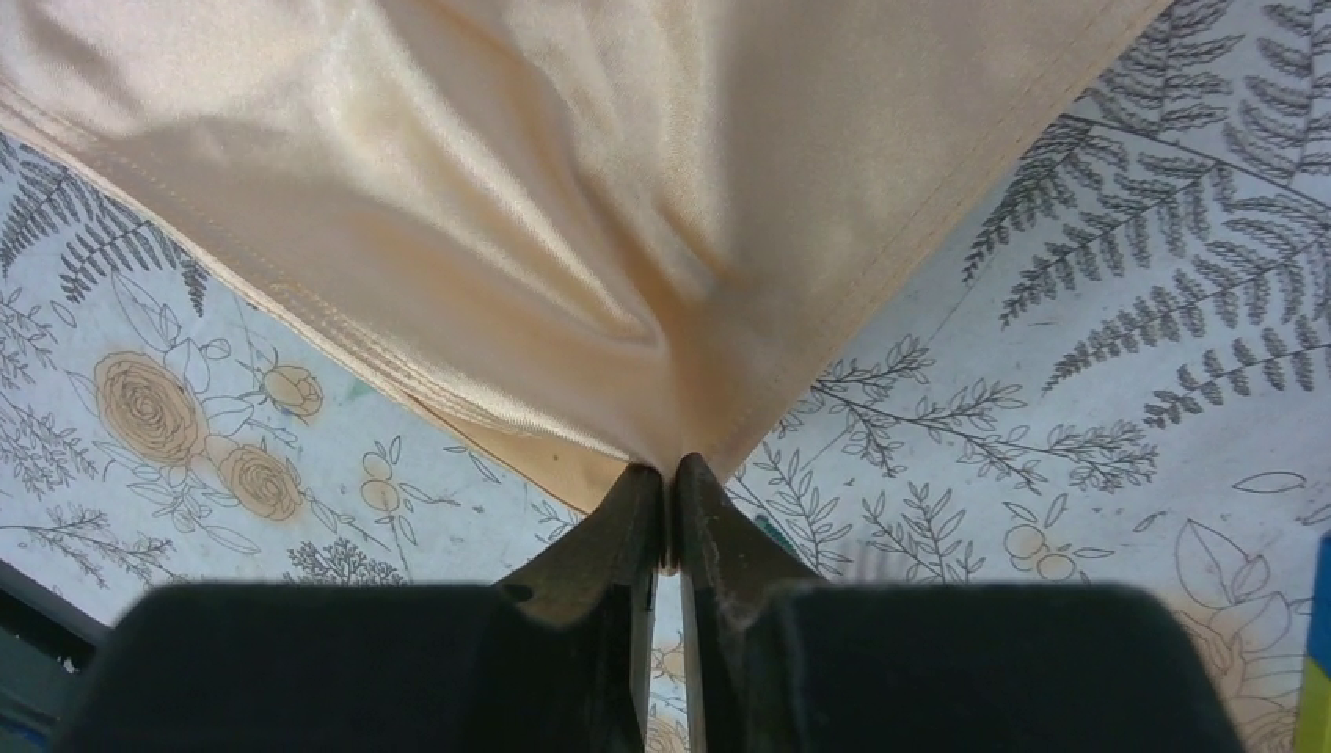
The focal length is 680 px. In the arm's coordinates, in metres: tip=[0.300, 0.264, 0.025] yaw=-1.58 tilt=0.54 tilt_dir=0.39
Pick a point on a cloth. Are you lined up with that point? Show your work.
Cloth: pixel (579, 207)
Spot straight below the gripper: (668, 467)
Gap right in the picture ≈ -0.022 m
Gap up in the picture ≈ 0.054 m
Picture right, in the arm's axes = (cos(yaw), sin(yaw)) = (cos(-1.58), sin(-1.58)) = (-0.009, -1.000)
Picture up, in the arm's axes = (-sin(yaw), cos(yaw)) = (1.000, -0.009)
Move = gap right × picture right + gap up × picture up = -0.022 × (-0.009, -1.000) + 0.054 × (1.000, -0.009) = (0.054, 0.022) m
Goal = tip + move = (0.300, 0.264) + (0.054, 0.022) = (0.354, 0.286) m
Length of the move = √(0.054² + 0.022²) = 0.058 m
Lined up (within 0.02 m)? 0.058 ≥ 0.02, so no
